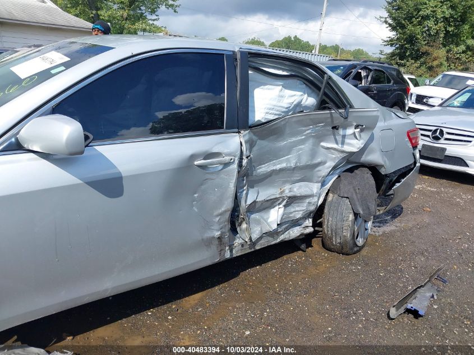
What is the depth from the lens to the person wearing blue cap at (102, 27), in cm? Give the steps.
Opposite edges: (91, 28), (111, 28)
Real size parallel to the image plane ~ 24.3 cm
Size in pixels = 111 - 91 = 20 px
Focal length ~ 390 px
Depth = focal length * real size / size in pixels = 390 * 24.3 / 20 = 473.9 cm
